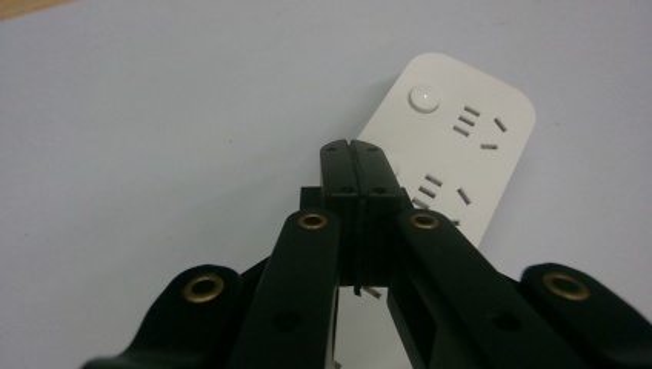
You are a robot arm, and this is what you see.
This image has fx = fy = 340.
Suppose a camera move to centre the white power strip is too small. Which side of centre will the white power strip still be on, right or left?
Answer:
Right.
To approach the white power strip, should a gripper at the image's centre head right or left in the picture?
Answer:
Right.
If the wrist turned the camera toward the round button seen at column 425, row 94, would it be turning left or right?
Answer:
Right.
